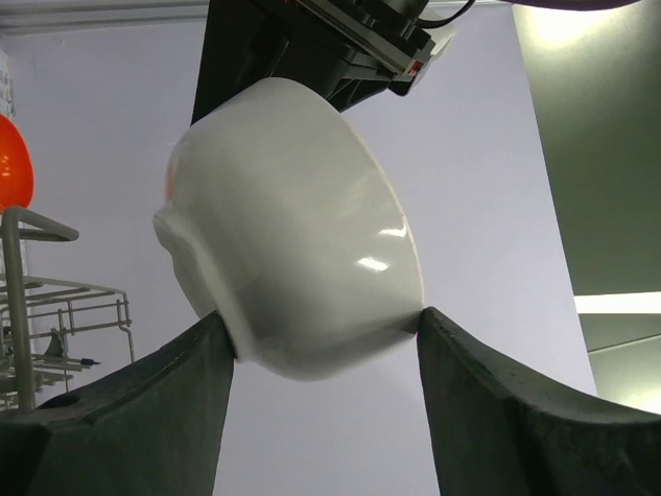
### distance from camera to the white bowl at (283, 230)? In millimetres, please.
118 millimetres

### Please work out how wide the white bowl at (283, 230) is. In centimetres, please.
7.1 centimetres

